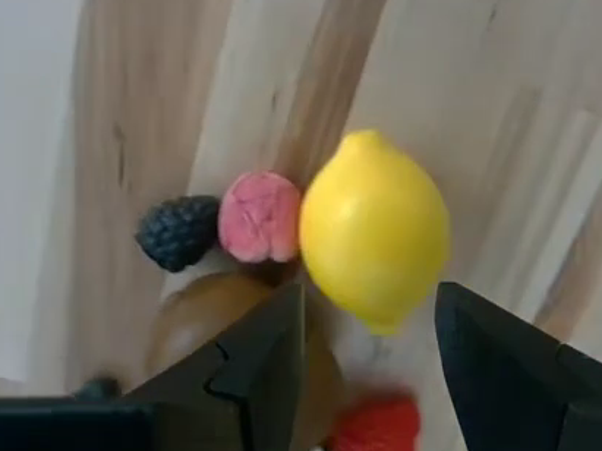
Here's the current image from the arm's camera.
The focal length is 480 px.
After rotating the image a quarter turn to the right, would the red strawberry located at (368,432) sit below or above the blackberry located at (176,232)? below
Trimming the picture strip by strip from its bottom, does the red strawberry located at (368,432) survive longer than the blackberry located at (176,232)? no
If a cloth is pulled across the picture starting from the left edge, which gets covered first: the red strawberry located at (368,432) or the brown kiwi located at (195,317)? the brown kiwi
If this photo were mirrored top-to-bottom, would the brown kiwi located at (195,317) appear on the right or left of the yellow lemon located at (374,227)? left
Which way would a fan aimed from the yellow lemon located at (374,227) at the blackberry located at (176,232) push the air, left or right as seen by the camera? left
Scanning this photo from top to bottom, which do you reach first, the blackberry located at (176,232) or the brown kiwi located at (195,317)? the blackberry
